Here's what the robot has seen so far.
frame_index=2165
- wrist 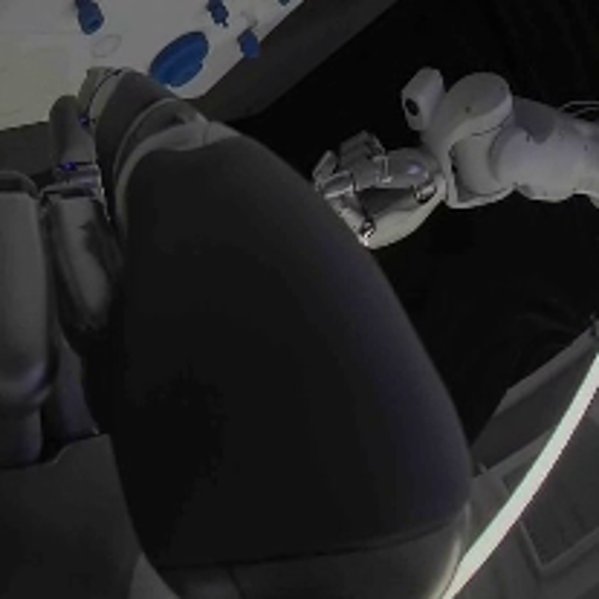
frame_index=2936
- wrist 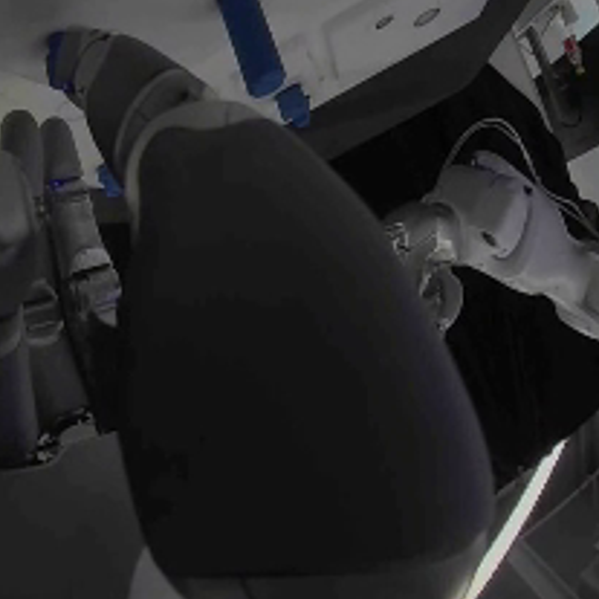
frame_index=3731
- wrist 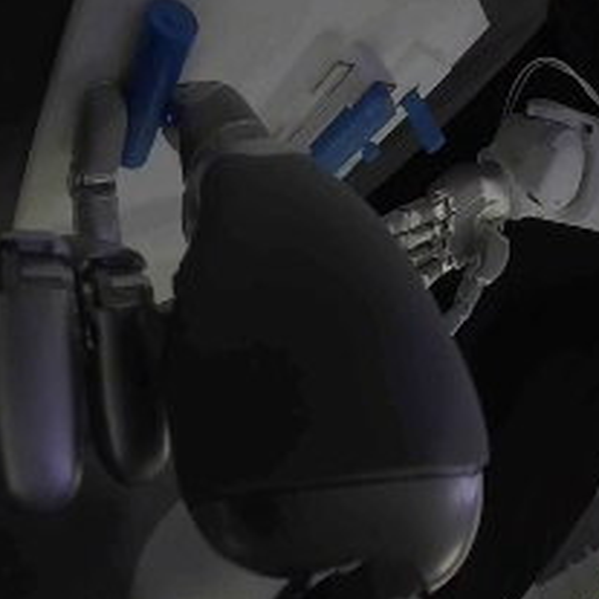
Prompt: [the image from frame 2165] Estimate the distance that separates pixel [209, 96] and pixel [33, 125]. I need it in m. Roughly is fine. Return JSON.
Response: {"answer_m": 0.30}

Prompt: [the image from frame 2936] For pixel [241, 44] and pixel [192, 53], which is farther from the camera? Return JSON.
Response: {"answer": "pixel [192, 53]"}

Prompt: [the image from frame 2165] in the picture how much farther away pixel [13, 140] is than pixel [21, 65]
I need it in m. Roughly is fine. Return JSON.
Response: {"answer_m": 0.08}

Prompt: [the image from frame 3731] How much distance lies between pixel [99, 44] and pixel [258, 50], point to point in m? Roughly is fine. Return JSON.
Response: {"answer_m": 0.07}

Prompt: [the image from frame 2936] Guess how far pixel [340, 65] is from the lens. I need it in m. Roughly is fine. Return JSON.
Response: {"answer_m": 0.29}

